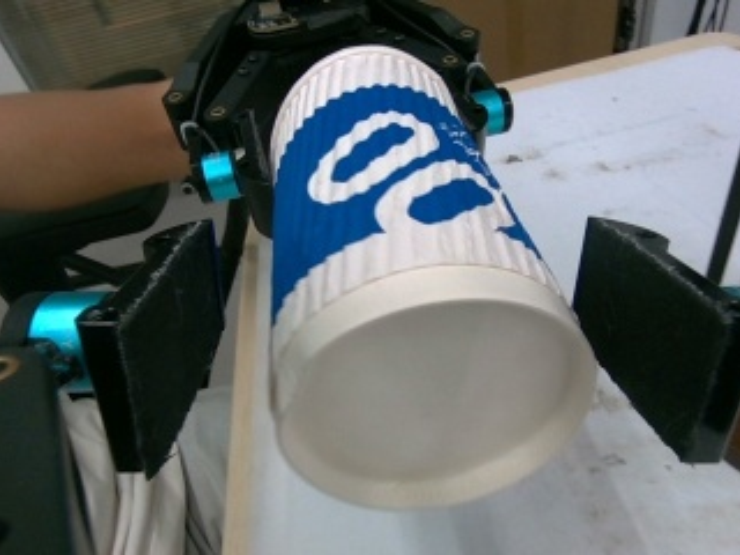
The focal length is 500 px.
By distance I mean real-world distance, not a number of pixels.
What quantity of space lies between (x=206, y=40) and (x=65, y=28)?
245.4cm

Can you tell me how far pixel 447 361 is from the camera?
0.091 m

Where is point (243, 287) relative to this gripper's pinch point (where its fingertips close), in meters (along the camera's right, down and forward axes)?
(-0.098, 0.001, 0.253)

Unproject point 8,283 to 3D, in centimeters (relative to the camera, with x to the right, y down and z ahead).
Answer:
(-32.0, 0.5, 43.4)

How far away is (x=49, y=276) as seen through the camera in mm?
446

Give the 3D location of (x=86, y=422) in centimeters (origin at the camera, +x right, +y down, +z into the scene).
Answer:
(-20.4, 10.4, 35.6)

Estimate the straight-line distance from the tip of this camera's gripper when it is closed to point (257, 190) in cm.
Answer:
6.4

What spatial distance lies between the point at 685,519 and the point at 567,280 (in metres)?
0.145

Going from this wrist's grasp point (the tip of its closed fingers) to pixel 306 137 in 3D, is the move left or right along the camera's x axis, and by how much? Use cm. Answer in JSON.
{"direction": "left", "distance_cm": 2.2}

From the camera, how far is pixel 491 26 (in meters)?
1.775

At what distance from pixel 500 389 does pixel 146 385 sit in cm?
6.4

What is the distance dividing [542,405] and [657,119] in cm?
43.4

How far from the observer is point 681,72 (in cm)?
50.6

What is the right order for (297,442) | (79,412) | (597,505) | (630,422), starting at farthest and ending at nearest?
(79,412) > (630,422) > (597,505) > (297,442)

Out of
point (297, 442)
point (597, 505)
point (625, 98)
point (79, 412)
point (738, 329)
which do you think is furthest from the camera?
point (625, 98)

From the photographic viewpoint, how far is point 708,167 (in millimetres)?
371

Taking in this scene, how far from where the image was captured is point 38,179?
361mm

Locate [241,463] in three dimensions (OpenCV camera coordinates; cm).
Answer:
(-6.5, 9.4, 25.1)

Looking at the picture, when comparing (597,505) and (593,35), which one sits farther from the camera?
(593,35)

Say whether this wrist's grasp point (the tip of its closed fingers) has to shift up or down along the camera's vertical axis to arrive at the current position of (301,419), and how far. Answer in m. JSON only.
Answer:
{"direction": "down", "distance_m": 0.020}

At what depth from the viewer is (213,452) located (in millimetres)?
367

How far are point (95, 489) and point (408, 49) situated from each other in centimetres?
30.5

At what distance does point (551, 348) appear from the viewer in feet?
0.297

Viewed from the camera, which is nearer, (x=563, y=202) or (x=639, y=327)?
(x=639, y=327)

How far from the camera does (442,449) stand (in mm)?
105

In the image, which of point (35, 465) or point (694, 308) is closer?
point (35, 465)

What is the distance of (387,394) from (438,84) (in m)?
0.094
